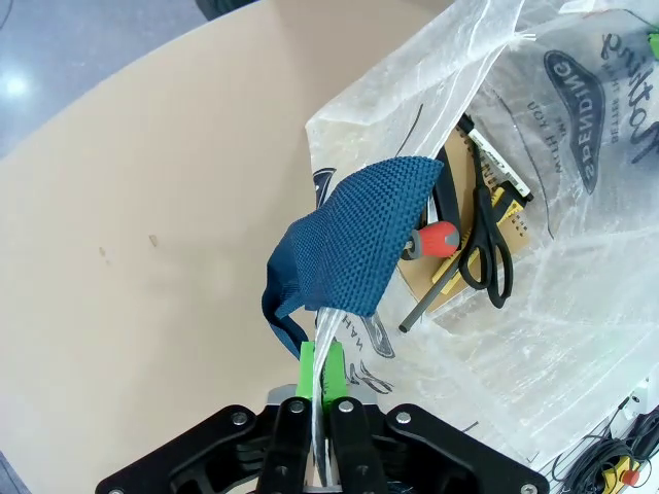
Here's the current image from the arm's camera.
From the lens, the spot at pixel (283, 181) is about 356 mm away.
From the lens, the spot at pixel (385, 18) is about 373 mm away.
From the lens, the spot at pixel (528, 219) is about 347 mm away.
